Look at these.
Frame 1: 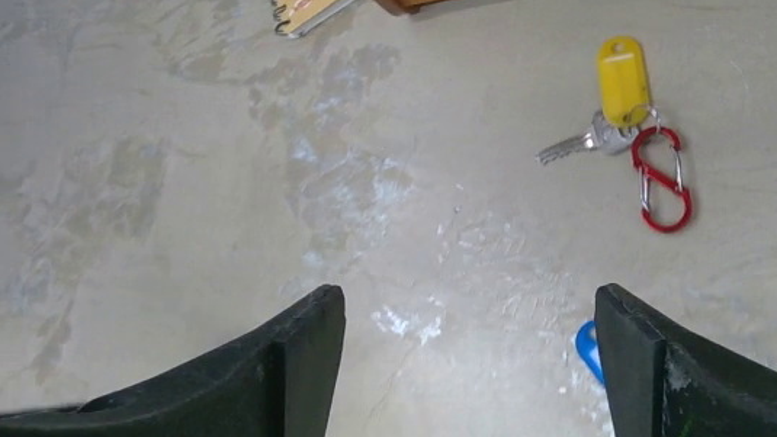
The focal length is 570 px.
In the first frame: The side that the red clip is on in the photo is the right.
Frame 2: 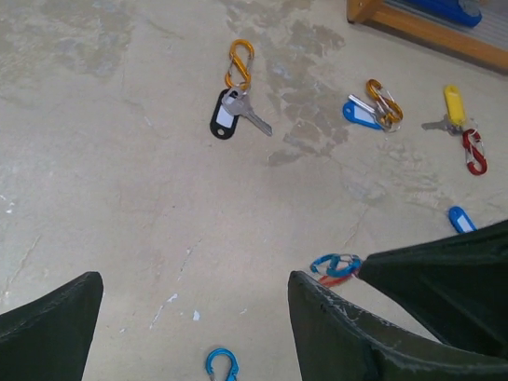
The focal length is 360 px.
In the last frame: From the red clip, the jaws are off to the left as seen in the photo.
